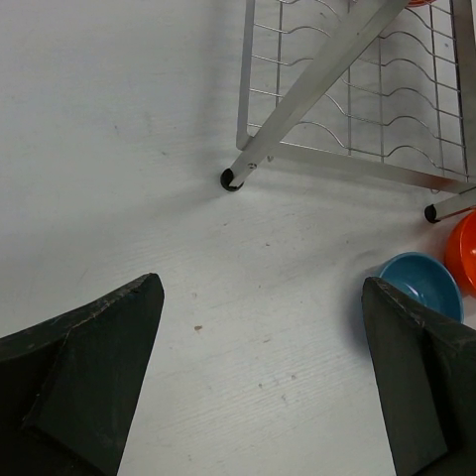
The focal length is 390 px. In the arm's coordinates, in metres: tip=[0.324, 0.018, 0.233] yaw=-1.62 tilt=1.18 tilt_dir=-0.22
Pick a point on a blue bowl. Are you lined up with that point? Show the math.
Blue bowl: at (415, 273)
Spot straight below the gripper: (177, 318)
Offset right in the picture: about 0.252 m
Offset up in the picture: about 0.055 m
Picture right, in the arm's axes = (cos(yaw), sin(yaw)) = (cos(-1.62), sin(-1.62)) = (-0.049, -0.999)
Picture up, in the arm's axes = (-sin(yaw), cos(yaw)) = (0.999, -0.049)
Move = offset right * picture right + offset up * picture up = 0.252 * (-0.049, -0.999) + 0.055 * (0.999, -0.049) = (0.043, -0.254) m
New position = tip + move = (0.324, 0.018) + (0.043, -0.254) = (0.367, -0.236) m
Length of the move = sqrt(0.043^2 + (-0.254)^2) = 0.258 m
Lined up (within 0.02 m)? 0.258 >= 0.02, so no
